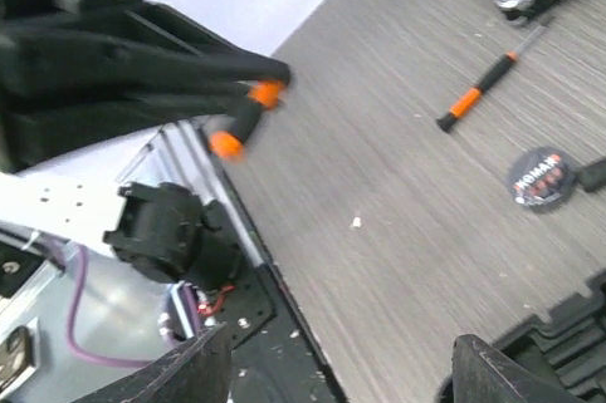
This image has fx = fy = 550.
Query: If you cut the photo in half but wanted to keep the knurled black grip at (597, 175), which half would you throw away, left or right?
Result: left
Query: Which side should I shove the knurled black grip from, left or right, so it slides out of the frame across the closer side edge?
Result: left
